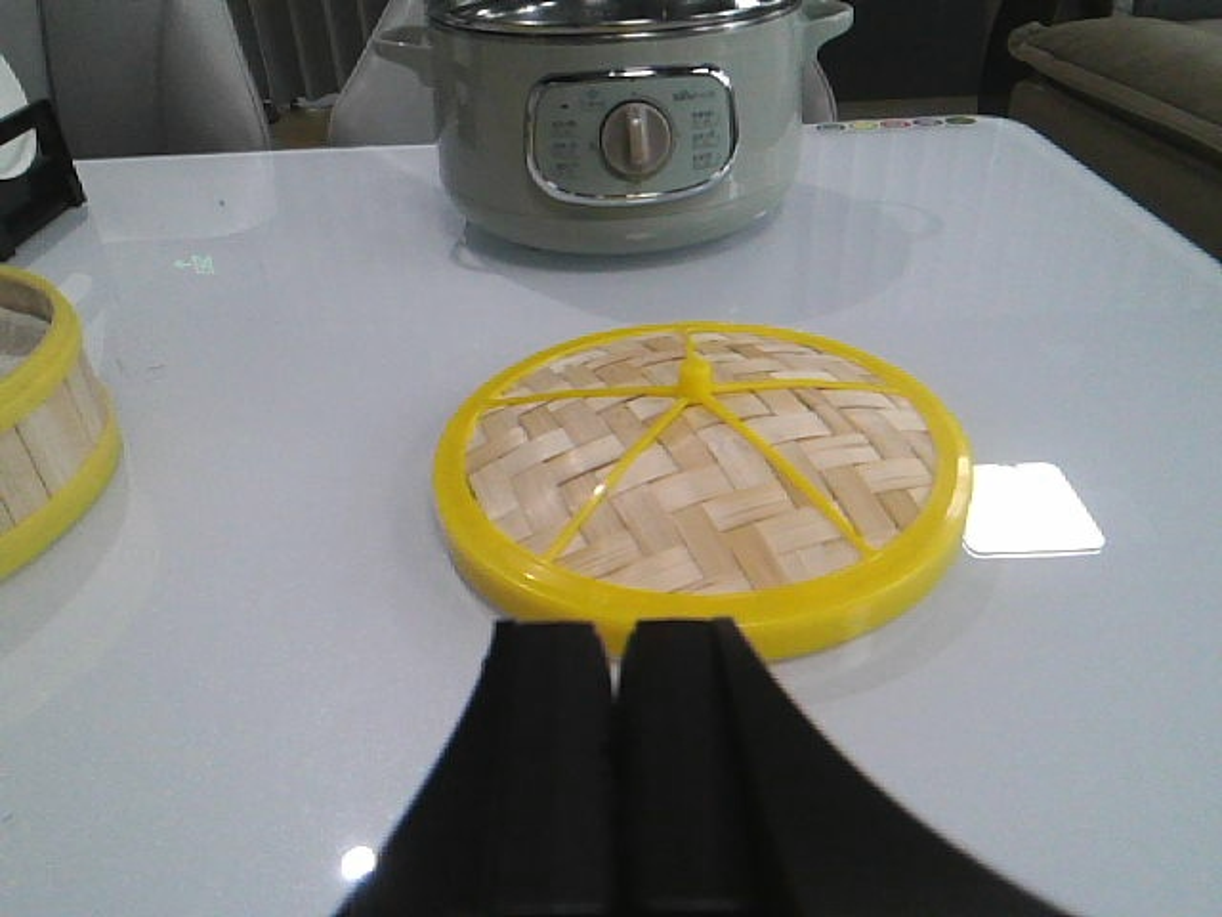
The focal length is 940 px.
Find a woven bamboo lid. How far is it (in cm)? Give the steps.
Pixel: (766, 478)
Edge pixels: (435, 476), (967, 501)
Apparent size = sqrt((967 - 435)**2 + (501 - 476)**2) = 533 px
Actual size ~ 20.8 cm
Distance = focal length * actual size / apparent size = 940 * 20.8 / 533 = 36.7 cm
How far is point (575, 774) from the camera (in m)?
0.08
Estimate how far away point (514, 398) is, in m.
0.42
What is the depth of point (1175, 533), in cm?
36.7
